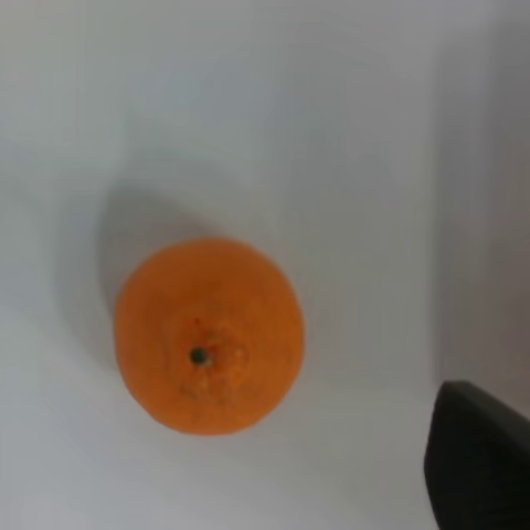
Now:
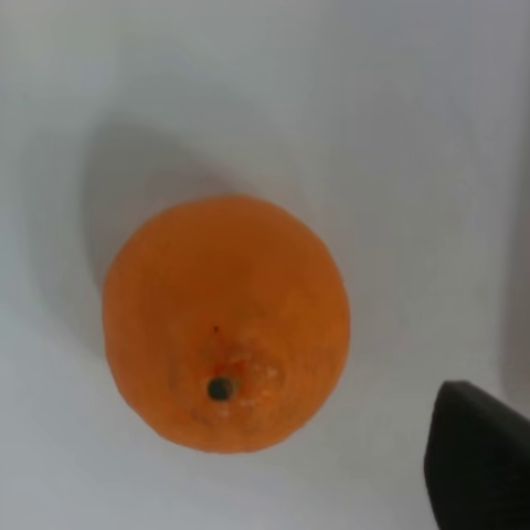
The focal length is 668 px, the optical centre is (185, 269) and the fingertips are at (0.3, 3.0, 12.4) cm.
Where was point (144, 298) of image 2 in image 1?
[145, 307]
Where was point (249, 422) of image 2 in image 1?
[223, 392]
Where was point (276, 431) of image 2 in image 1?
[247, 407]
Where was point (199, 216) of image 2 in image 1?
[186, 249]
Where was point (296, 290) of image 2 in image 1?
[257, 298]
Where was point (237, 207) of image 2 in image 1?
[215, 242]
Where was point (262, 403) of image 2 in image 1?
[232, 377]
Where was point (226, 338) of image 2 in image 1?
[205, 327]
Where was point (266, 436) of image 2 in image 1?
[239, 411]
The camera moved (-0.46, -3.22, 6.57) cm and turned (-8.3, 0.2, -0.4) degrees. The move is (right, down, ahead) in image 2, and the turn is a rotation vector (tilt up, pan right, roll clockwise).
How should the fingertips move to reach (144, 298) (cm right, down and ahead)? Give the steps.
Match in image 1: (145, 307)
Lens distortion: small
Corrected for the turn = (145, 307) rotated by (8.3, -0.2, 0.4) degrees = (143, 210)
Disparity in y = 210 - 298 = -88 px
Pixels from centre = 210 - 269 = -59 px
Depth = (focal length * move down - pixels from centre * move ahead) / disparity = (668 * (-3.22) - (-59) * 6.57) / (-88) = (-2150.96 - (-387.63)) / (-88) = -1763.33 / (-88) = 20.0 cm
Right of the camera = (x - centre x) * depth / focal length = (144 - 185) * 20.0 / 668 = -1.2 cm
Down from the camera = (y - centre y) * depth / focal length = (298 - 269) * 20.0 / 668 = 0.9 cm
From the fingertips = (right, down, depth) - fingertips = (-1.2, 0.9, 20.0) - (0.3, 3.0, 12.4) = (-1.5, -2.1, 7.6) cm
Between the fingers? no
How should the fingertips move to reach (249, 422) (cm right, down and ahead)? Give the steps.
Match in image 1: (223, 392)
Lens distortion: small
Corrected for the turn = (223, 392) rotated by (8.3, -0.2, 0.4) degrees = (220, 294)
Disparity in y = 294 - 422 = -128 px
Pixels from centre = 294 - 269 = 25 px
Depth = (focal length * move down - pixels from centre * move ahead) / disparity = (668 * (-3.22) - 25 * 6.57) / (-128) = (-2150.96 - 164.25) / (-128) = -2315.21 / (-128) = 18.1 cm
Right of the camera = (x - centre x) * depth / focal length = (249 - 185) * 18.1 / 668 = 1.7 cm
Down from the camera = (y - centre y) * depth / focal length = (422 - 269) * 18.1 / 668 = 4.1 cm
From the fingertips = (right, down, depth) - fingertips = (1.7, 4.1, 18.1) - (0.3, 3.0, 12.4) = (1.4, 1.1, 5.7) cm
Between the fingers? no
